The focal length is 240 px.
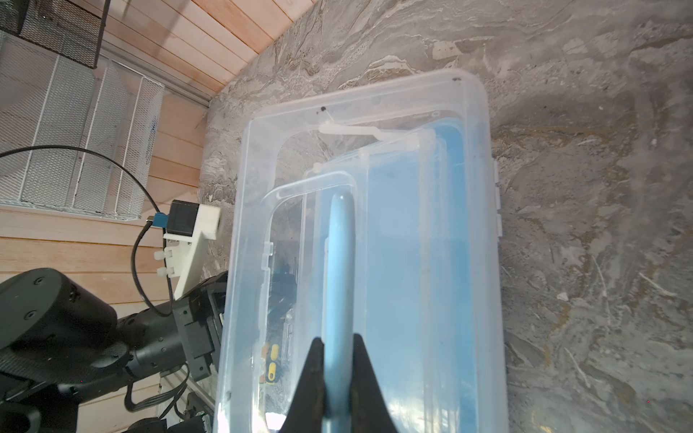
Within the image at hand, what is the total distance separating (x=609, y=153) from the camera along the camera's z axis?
0.173 metres

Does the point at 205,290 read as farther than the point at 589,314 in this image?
Yes

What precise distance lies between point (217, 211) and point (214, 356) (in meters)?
0.123

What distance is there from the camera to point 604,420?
15.6 centimetres

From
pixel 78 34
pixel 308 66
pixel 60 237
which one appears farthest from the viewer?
pixel 60 237

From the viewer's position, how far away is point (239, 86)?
0.624m

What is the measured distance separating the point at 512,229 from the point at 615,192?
0.206 feet

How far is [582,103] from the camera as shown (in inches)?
7.34

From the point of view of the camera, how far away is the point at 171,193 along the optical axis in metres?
0.737

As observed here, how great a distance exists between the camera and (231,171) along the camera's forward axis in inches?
22.81

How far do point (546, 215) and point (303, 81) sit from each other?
399 millimetres

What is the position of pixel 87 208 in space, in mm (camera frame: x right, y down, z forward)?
(-535, -9, 535)

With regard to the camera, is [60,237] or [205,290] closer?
[205,290]

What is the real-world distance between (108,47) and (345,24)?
0.635 m

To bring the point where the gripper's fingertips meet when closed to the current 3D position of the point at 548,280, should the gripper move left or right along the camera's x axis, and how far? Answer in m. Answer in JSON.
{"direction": "right", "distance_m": 0.168}

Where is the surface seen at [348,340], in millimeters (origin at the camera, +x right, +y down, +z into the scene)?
(6, 37, 74)

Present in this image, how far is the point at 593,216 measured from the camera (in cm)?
17.3

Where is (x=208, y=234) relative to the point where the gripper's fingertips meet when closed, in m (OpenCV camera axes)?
(-0.120, -0.030, 0.147)

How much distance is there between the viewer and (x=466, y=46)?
252 mm

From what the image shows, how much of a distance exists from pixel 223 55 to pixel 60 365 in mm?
678

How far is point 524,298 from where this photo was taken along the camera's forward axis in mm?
191

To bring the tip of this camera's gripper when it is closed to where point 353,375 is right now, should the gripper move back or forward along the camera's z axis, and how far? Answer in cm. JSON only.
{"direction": "back", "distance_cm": 2.2}

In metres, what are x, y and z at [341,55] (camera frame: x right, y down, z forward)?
(0.019, -0.232, 0.379)

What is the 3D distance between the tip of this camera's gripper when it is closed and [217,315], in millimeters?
154

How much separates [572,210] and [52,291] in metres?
0.376

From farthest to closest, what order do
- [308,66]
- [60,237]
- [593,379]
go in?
[60,237] → [308,66] → [593,379]

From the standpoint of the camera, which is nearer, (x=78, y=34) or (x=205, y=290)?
(x=205, y=290)
